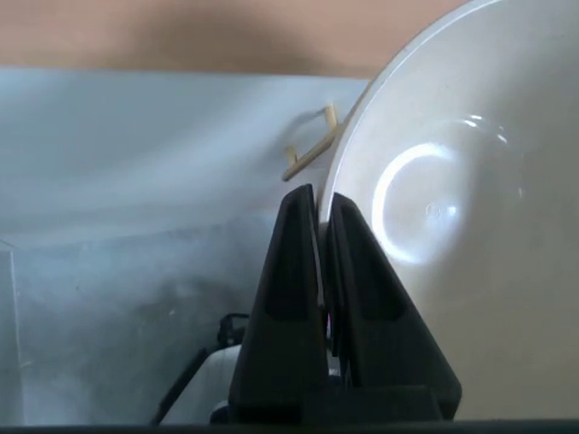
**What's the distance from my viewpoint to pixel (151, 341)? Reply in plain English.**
I'd say 85.4 cm.

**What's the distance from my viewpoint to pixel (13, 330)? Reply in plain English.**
I'd say 74.0 cm.

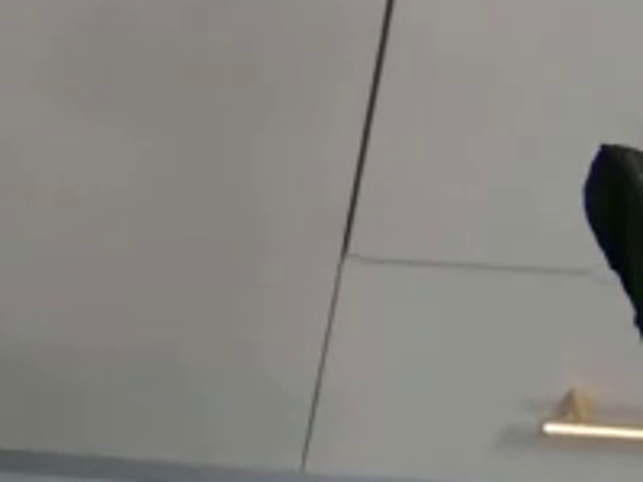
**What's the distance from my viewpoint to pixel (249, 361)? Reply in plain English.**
I'd say 65.4 cm.

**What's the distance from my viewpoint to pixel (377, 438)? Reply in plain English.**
I'd say 72.9 cm.

